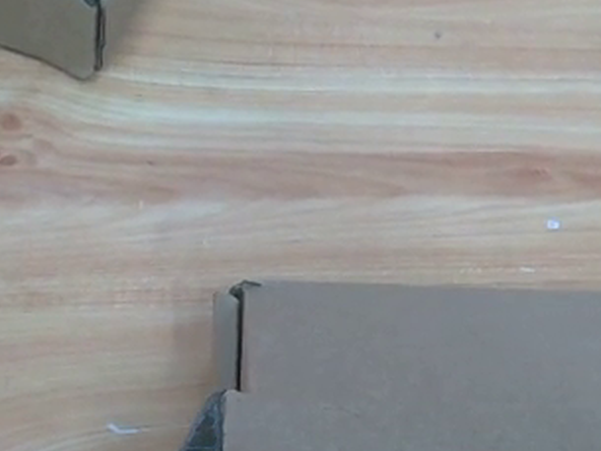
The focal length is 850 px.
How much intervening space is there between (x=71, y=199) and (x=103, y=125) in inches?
0.91

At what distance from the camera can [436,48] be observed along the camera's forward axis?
253mm

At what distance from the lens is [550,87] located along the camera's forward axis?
254mm

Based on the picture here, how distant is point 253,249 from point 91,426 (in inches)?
2.33

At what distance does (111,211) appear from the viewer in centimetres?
21.1

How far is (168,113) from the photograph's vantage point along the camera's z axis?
0.744 ft

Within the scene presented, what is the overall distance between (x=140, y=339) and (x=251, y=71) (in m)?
0.08

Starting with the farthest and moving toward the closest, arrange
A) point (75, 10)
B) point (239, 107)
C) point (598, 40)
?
point (598, 40), point (239, 107), point (75, 10)

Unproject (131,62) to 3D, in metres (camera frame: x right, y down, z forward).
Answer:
(-0.046, -0.043, 0.232)

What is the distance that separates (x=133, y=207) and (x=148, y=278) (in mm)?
20

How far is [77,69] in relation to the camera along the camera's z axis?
22.2 centimetres

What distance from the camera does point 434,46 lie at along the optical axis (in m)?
0.25

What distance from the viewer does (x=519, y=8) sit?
0.27 metres

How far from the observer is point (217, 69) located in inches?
9.29

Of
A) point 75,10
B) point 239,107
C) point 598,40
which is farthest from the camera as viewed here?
point 598,40

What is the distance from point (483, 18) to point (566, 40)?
2.6cm

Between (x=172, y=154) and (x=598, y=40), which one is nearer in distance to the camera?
(x=172, y=154)

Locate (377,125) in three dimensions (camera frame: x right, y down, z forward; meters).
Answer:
(0.020, -0.027, 0.238)

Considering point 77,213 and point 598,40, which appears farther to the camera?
point 598,40

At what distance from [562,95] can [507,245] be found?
0.05m

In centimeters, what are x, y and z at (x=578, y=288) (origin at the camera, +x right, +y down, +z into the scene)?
(7.2, 1.7, 22.5)

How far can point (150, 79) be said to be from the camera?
230 millimetres
